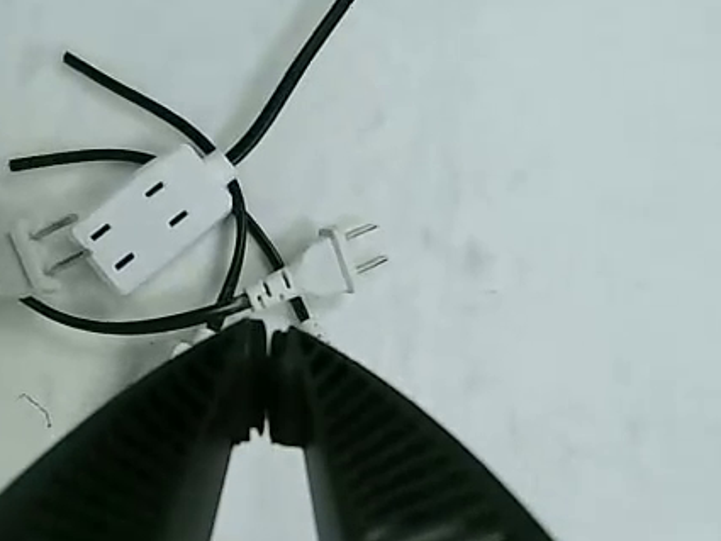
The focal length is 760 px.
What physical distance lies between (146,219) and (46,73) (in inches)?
2.76

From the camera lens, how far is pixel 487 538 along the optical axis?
0.085 m

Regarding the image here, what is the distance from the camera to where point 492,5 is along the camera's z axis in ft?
0.967

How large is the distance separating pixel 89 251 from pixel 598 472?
0.188 m

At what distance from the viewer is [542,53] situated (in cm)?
29.5

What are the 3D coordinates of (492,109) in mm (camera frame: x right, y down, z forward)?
(49, -60, 288)

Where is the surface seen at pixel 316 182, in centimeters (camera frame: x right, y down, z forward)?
(-1.6, -3.1, 27.1)

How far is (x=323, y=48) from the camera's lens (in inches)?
10.97

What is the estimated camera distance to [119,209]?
23.4 centimetres

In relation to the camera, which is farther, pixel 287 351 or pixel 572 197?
pixel 572 197

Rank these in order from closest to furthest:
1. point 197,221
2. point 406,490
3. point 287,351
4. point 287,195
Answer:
point 406,490, point 287,351, point 197,221, point 287,195

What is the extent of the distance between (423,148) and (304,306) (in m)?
0.074

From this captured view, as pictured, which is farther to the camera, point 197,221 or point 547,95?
point 547,95

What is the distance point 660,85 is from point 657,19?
2.8 centimetres

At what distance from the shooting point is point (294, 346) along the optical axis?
127 millimetres

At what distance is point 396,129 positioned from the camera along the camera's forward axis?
0.280 meters

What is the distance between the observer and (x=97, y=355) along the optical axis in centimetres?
24.8

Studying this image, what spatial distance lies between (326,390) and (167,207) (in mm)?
141

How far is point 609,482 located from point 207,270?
0.158m

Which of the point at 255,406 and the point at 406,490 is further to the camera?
the point at 255,406

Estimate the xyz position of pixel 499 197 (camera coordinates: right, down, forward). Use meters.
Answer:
(0.051, -0.027, 0.283)

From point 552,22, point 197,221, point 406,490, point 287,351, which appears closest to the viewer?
point 406,490

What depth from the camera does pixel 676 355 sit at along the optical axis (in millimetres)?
287
